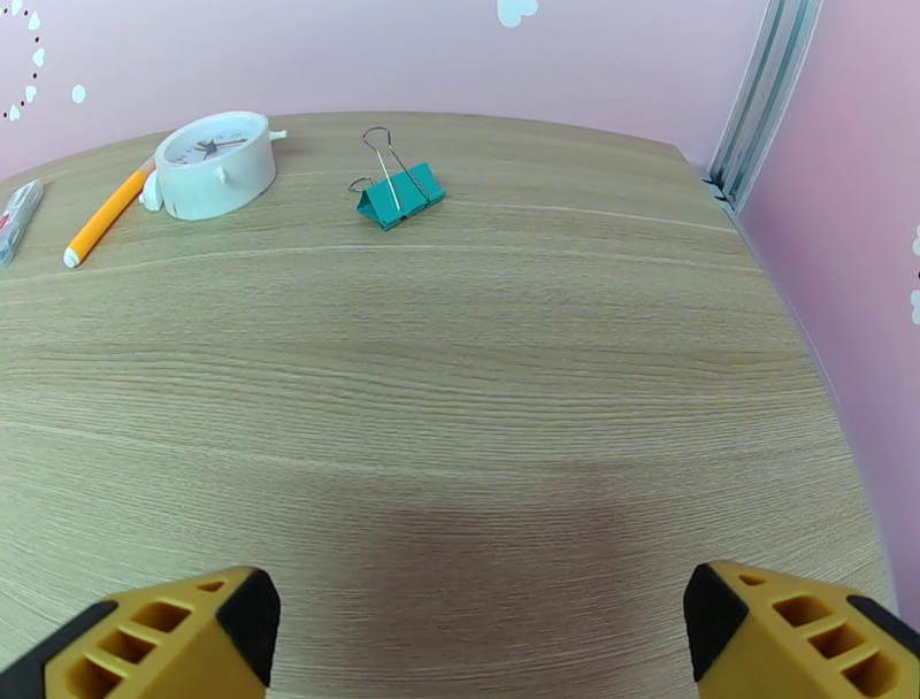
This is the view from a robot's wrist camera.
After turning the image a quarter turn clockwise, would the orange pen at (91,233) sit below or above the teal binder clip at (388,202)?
above
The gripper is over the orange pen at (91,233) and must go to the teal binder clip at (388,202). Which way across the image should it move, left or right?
right
